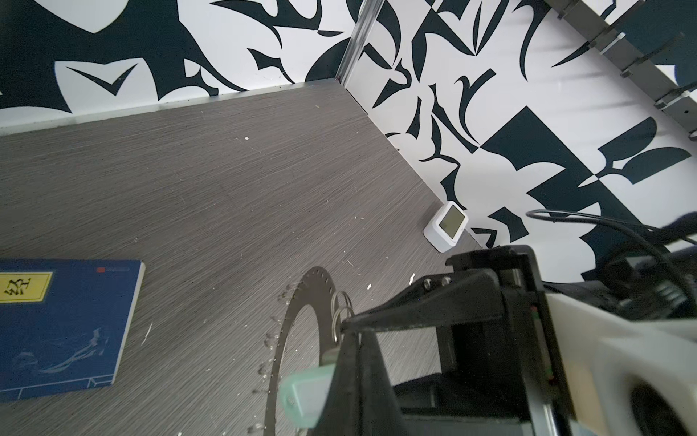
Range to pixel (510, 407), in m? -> Pixel (510, 407) sits about 0.115 m away.
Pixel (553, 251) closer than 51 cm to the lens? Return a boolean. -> False
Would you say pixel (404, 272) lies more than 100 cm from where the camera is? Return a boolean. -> False
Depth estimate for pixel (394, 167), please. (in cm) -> It's roughly 71.4 cm from the lens.
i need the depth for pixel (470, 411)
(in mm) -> I'd estimate 111 mm.
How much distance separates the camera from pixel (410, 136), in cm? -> Depth: 79.2 cm.
